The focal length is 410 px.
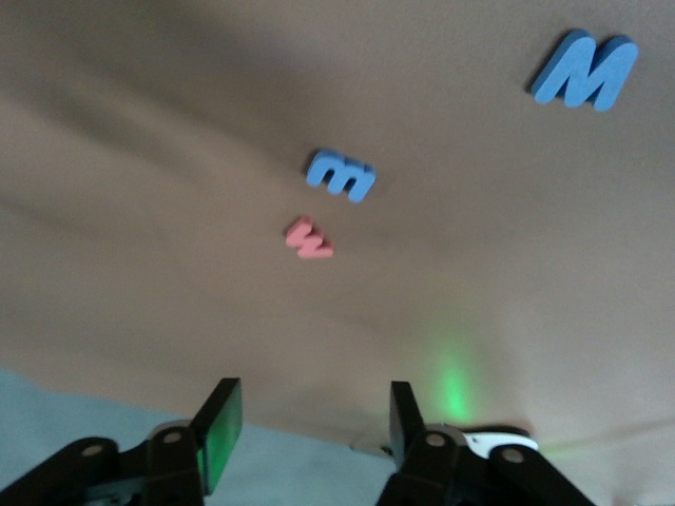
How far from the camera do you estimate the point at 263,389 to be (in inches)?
20.00

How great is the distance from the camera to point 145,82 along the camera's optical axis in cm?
20.6

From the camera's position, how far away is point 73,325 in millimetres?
404

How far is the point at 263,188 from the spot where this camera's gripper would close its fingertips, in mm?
146

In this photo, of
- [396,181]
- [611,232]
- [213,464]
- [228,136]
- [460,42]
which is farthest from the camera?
[611,232]

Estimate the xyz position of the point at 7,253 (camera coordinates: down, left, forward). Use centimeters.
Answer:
(-0.3, 26.2, 31.9)

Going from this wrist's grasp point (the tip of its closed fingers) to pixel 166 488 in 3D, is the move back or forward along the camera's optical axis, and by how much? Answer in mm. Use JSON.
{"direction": "back", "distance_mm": 78}

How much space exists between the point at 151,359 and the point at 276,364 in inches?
5.65

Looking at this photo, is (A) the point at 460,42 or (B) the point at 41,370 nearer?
(A) the point at 460,42

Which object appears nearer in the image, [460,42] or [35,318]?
[460,42]

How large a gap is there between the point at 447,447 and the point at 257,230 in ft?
0.684

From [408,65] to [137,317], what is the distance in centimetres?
33.3

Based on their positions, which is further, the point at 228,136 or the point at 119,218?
the point at 119,218

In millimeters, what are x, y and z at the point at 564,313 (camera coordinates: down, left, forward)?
(48, -193, 350)

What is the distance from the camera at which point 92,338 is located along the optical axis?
425 millimetres

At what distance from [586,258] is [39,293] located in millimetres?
454

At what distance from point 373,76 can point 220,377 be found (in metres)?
0.402

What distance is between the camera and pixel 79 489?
0.095 metres

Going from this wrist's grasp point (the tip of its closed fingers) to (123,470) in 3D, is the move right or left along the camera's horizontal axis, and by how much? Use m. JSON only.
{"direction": "left", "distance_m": 0.046}

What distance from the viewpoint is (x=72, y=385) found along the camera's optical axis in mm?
531

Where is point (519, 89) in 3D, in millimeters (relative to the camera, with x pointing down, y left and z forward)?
(-83, -88, 200)

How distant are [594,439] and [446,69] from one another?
24.98 inches

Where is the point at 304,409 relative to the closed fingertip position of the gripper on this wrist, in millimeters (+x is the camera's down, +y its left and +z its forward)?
(146, 40, 395)

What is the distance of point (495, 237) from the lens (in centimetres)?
28.1

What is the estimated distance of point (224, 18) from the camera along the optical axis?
181mm

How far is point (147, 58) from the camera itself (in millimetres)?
196

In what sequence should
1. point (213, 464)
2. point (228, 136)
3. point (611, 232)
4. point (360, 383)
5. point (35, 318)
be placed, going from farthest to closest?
point (360, 383)
point (35, 318)
point (611, 232)
point (228, 136)
point (213, 464)
